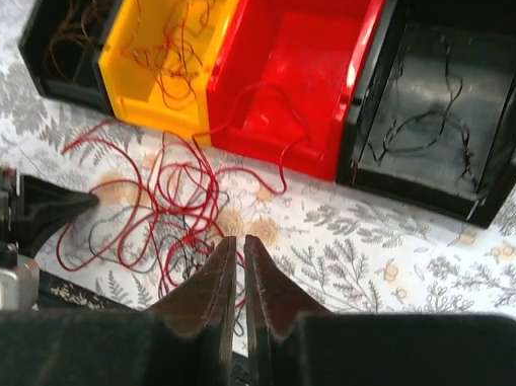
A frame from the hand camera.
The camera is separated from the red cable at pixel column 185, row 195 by 42 cm.
